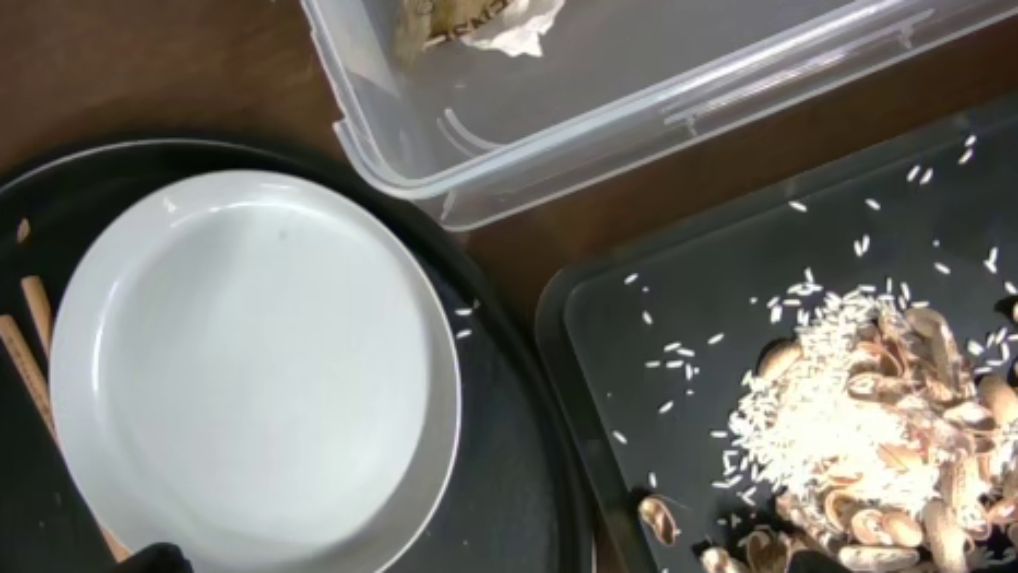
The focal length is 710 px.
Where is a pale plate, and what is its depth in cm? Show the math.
Location: (256, 357)
Endpoints: (76, 269), (436, 502)
Apparent size = √((436 − 76)² + (502 − 269)²) = 429 px
True size ≈ 18.4 cm
Distance = focal length × true size / apparent size = 710 × 18.4 / 429 = 30.5 cm
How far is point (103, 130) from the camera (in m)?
0.325
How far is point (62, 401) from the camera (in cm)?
31.3
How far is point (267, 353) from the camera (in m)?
0.315
